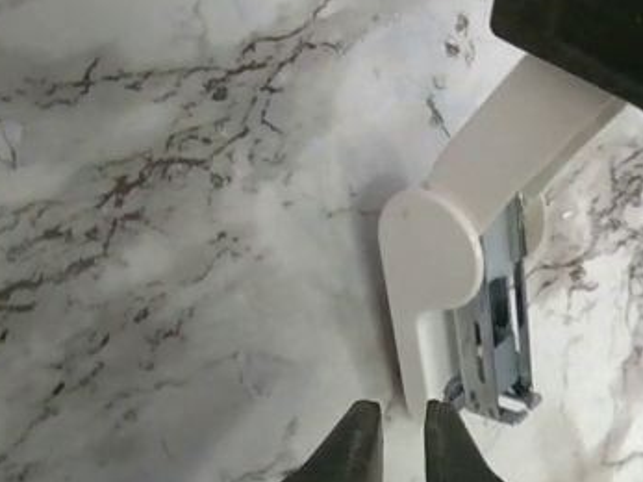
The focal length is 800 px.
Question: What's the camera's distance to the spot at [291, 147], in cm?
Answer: 17.2 centimetres

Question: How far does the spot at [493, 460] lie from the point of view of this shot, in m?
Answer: 0.215 metres

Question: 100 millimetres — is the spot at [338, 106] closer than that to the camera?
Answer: nope

